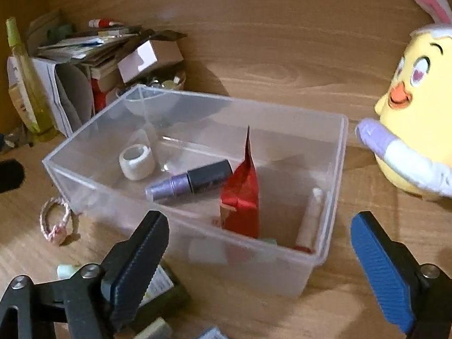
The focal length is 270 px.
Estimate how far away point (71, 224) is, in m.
0.240
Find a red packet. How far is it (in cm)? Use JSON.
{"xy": [239, 193], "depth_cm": 18.4}
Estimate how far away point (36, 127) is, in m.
0.349
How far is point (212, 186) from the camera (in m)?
0.266
